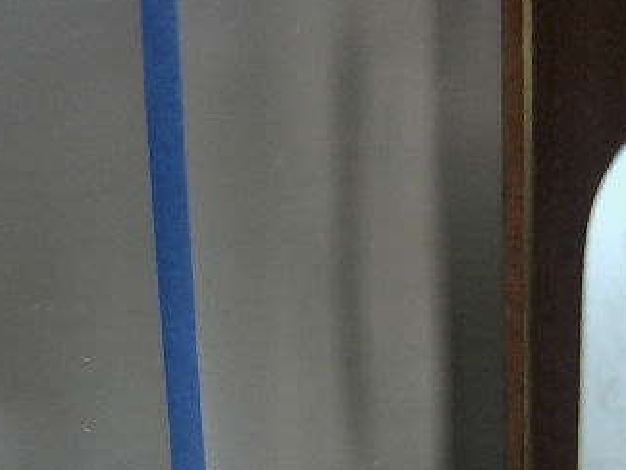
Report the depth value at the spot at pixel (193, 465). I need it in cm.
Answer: 25.3 centimeters
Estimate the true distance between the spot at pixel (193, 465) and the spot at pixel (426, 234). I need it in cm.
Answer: 9.8 centimeters
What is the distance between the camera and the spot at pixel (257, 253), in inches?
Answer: 10.1 inches
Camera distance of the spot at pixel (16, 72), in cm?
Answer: 22.9 centimeters
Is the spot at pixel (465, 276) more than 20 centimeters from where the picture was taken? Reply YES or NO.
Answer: YES
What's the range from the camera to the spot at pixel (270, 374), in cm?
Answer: 26.0 centimeters
